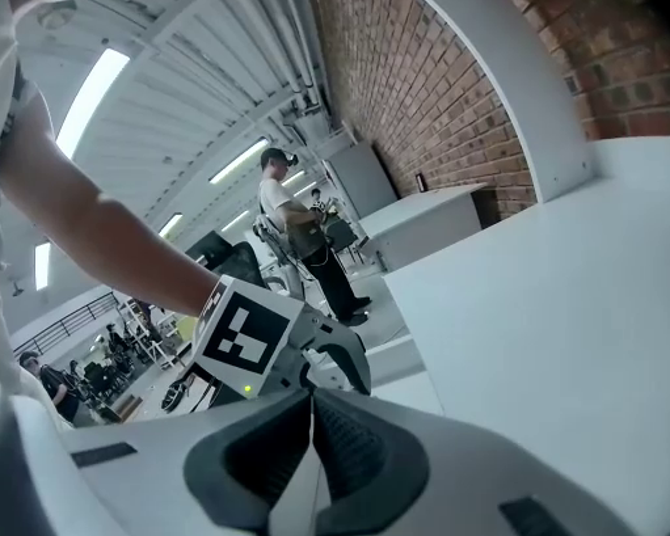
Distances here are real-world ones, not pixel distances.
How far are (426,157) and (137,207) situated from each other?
4150 millimetres

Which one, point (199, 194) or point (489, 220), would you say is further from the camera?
point (199, 194)

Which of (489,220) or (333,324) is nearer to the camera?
(333,324)

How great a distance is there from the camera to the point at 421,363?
14.40 inches

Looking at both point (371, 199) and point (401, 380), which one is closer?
point (401, 380)

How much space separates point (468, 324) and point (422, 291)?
3.71 inches

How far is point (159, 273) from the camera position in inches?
6.40

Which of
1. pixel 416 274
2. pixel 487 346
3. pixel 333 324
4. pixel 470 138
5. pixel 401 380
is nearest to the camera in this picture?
pixel 487 346

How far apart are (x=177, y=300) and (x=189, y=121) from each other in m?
2.954

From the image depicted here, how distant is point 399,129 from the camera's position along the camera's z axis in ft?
4.539

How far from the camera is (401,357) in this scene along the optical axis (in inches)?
14.47

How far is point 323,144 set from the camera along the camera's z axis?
9.033ft

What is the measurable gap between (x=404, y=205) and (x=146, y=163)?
10.363ft

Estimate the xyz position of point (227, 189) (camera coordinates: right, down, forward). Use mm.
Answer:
(-2105, -1624, 3515)

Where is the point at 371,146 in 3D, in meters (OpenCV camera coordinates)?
(0.476, -1.504, 2.282)

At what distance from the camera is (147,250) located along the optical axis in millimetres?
155

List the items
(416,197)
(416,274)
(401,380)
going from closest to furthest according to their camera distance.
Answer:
(416,274)
(401,380)
(416,197)

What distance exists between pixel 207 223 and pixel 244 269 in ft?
11.515

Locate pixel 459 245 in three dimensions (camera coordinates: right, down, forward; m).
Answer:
(0.222, -0.042, 0.331)

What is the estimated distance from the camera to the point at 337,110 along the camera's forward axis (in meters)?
2.635

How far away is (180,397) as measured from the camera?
1615 mm

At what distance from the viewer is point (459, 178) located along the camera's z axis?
103.4 centimetres

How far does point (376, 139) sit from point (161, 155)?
2765 mm
